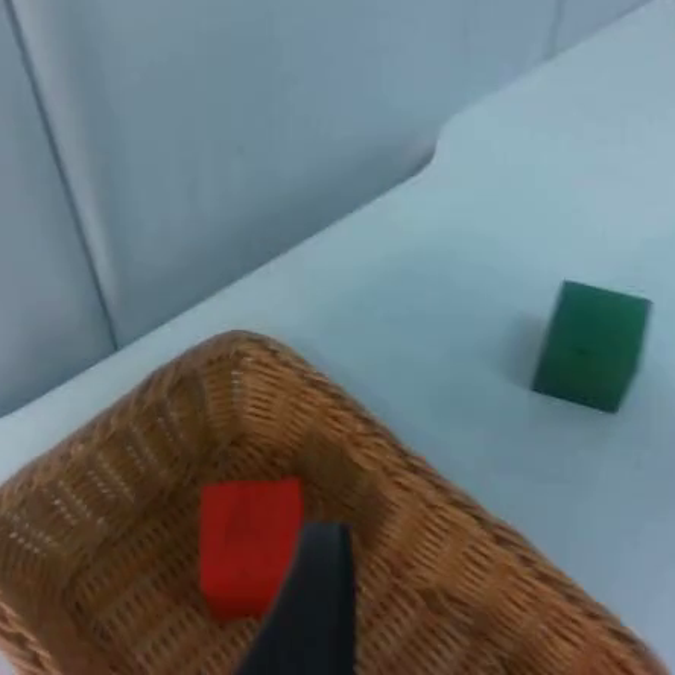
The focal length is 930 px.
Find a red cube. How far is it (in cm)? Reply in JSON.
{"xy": [245, 529], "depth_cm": 43.3}
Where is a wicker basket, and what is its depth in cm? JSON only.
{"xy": [99, 494], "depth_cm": 47.9}
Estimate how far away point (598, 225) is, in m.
0.621
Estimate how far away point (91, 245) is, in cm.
54.1
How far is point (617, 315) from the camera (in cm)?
51.3
